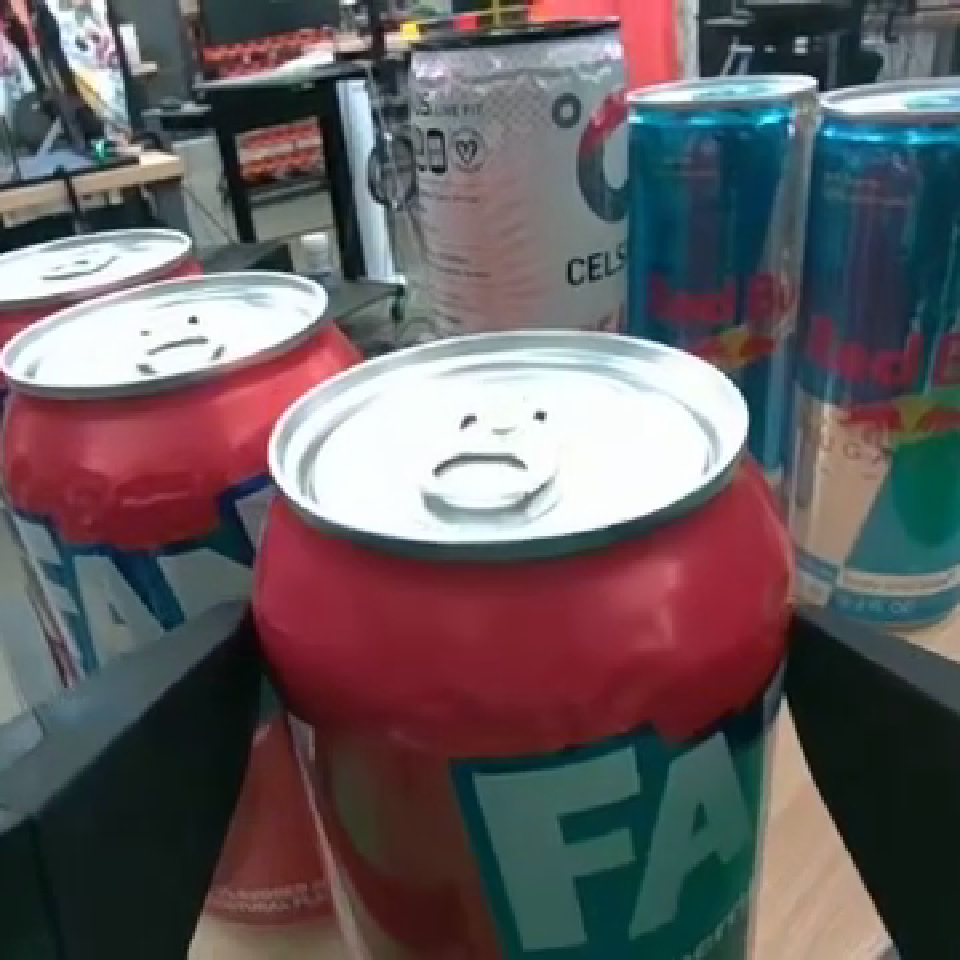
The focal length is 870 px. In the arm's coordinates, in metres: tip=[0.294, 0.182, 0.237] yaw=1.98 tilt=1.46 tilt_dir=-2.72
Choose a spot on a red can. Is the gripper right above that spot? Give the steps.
Red can: at (516, 668)
Where the gripper would land: (525, 638)
Error right in the image ≈ -0.003 m
Error up in the image ≈ -0.027 m
Image right, in the arm's axes = (cos(yaw), sin(yaw)) = (cos(1.98), sin(1.98)) = (-0.398, 0.917)
Image up, in the arm's axes = (-sin(yaw), cos(yaw)) = (-0.917, -0.398)
Move = error right × image right + error up × image up = -0.003 × (-0.398, 0.917) + (-0.027) × (-0.917, -0.398) = (0.026, 0.008) m
Target = tip + move = (0.294, 0.182) + (0.026, 0.008) = (0.320, 0.190) m
Distance to move = √(0.026² + 0.008²) = 0.027 m
Lined up (within 0.02 m)? 0.027 ≥ 0.02, so no
